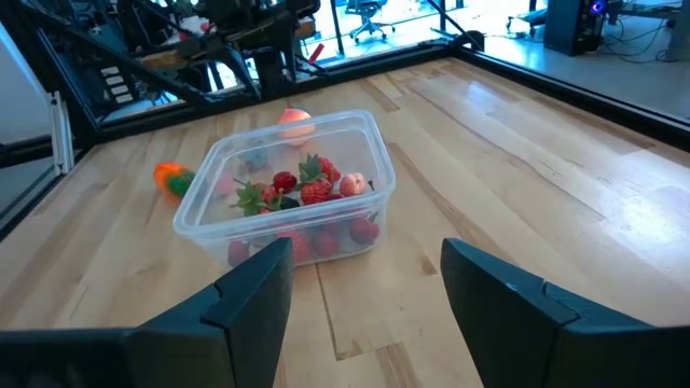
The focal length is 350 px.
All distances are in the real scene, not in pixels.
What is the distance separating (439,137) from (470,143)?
1.71 inches

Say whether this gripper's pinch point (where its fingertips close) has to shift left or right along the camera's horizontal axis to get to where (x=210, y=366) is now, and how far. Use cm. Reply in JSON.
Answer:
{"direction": "left", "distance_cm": 3.0}

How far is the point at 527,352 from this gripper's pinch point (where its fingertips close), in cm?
5.0

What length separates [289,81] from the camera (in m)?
0.687

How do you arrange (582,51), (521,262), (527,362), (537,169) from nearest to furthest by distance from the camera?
(527,362), (521,262), (537,169), (582,51)

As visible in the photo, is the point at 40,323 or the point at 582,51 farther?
the point at 582,51

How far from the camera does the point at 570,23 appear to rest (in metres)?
3.105

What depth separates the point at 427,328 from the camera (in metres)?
0.224

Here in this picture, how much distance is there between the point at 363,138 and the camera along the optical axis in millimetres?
354

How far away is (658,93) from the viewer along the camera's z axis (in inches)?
87.19

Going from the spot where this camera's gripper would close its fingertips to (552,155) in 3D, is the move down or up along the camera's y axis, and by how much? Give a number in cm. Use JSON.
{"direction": "up", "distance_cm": 5.8}

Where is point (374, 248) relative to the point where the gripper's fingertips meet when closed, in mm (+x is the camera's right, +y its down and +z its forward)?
(15, 27, 186)

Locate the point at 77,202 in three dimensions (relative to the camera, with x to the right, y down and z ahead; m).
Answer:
(-0.369, 0.012, 0.481)

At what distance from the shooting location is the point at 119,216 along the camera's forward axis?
1.389ft

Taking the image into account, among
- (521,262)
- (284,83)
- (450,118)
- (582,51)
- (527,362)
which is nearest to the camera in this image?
(527,362)

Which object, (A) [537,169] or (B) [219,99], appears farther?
(B) [219,99]

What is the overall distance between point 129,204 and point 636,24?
4231 mm

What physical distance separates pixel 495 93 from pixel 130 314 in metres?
0.526

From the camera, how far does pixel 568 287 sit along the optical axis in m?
0.229

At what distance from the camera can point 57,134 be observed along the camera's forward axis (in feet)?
1.939

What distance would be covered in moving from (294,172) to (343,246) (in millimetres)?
144

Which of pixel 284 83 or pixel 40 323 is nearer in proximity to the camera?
pixel 40 323

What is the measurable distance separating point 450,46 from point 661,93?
7.704ft

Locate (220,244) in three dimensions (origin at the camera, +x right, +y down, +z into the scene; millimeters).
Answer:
(-87, 36, 249)

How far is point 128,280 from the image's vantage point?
31.9cm

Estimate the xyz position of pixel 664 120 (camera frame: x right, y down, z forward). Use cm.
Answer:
(31.6, -7.2, 34.3)

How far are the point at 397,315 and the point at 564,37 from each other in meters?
3.879
